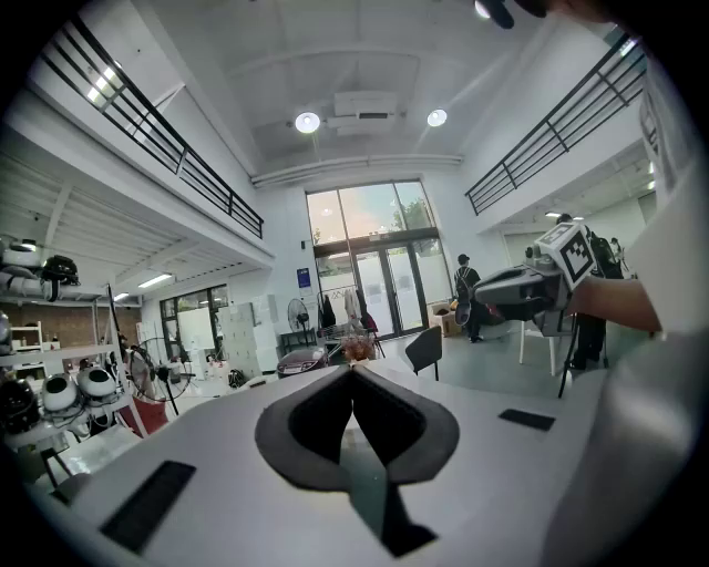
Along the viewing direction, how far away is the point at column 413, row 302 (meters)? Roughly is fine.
Its depth is about 4.28 meters.
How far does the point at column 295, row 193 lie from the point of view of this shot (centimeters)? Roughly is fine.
Depth: 425 centimeters.
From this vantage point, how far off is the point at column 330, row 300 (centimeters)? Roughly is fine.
Roughly 402 centimeters.
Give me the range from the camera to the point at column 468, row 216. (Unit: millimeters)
The point at column 468, row 216 sits about 4312 millimeters away.
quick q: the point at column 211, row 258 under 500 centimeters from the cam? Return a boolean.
true
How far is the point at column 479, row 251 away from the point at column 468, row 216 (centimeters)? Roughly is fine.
About 115 centimeters apart.
